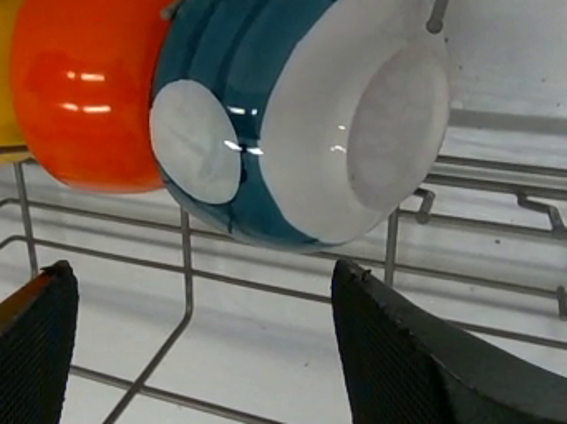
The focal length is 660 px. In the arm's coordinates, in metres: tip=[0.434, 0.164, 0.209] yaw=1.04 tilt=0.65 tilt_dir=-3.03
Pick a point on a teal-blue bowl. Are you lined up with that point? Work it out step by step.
Teal-blue bowl: pixel (299, 93)
Going straight down, the gripper lands at: (281, 178)
Gap right in the image ~ 0.003 m
Gap up in the image ~ 0.026 m
Image right, in the arm's axes = (cos(yaw), sin(yaw)) = (cos(1.04), sin(1.04)) = (0.506, 0.862)
Image up, in the arm's axes = (-sin(yaw), cos(yaw)) = (-0.862, 0.506)
Move = gap right * image right + gap up * image up = 0.003 * (0.506, 0.862) + 0.026 * (-0.862, 0.506) = (-0.021, 0.016) m
Goal = tip + move = (0.434, 0.164) + (-0.021, 0.016) = (0.413, 0.180) m
Distance to move = sqrt((-0.021)**2 + 0.016**2) = 0.026 m
Lined up (within 0.02 m)? 0.026 >= 0.02, so no
